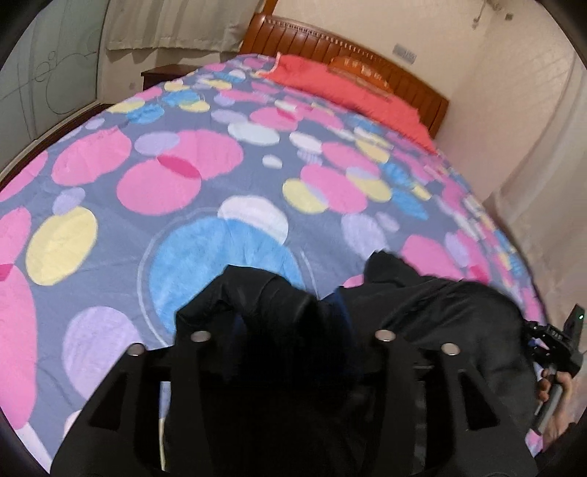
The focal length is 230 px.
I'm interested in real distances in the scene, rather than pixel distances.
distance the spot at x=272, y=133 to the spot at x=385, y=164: 30.4 cm
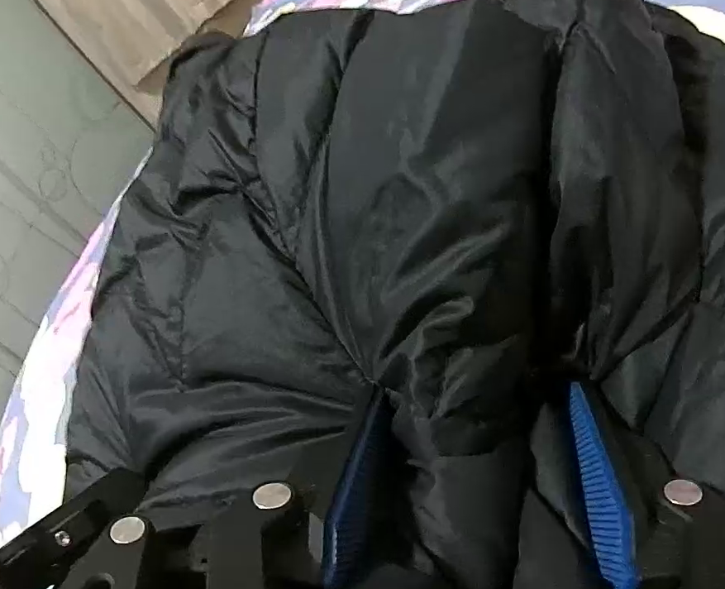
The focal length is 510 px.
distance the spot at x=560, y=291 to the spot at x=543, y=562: 5.8 cm
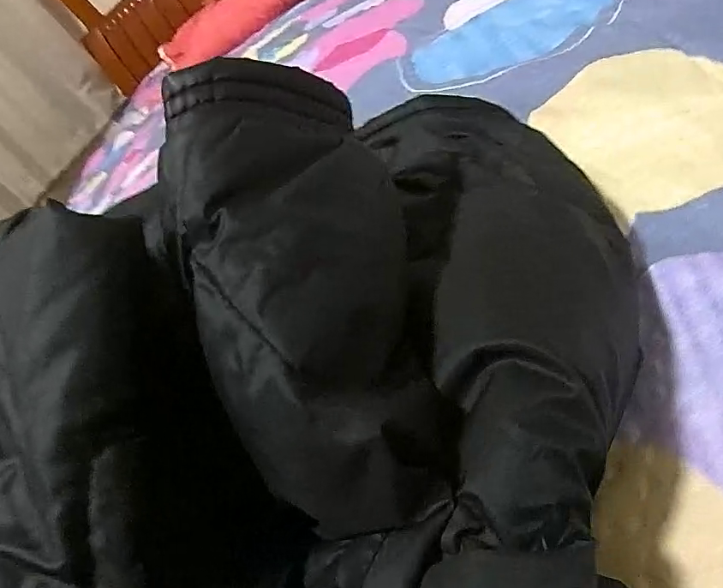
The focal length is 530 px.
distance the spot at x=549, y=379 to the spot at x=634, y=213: 8.8 cm
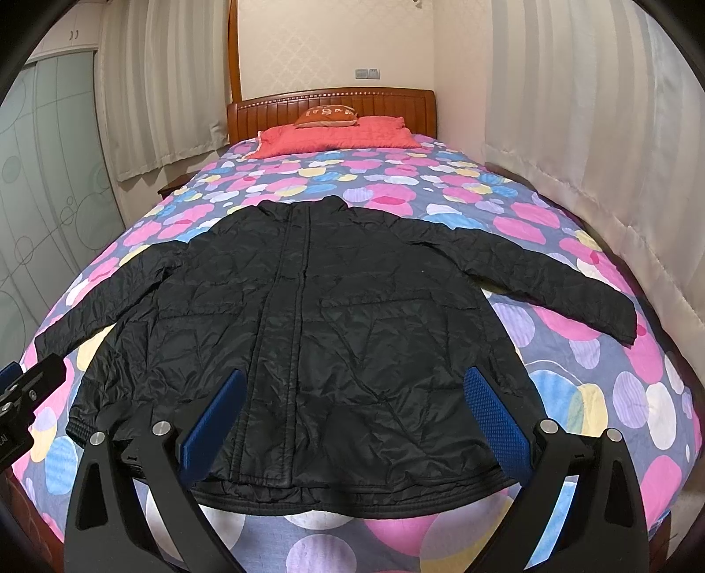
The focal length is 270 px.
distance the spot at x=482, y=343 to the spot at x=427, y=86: 198.3 cm
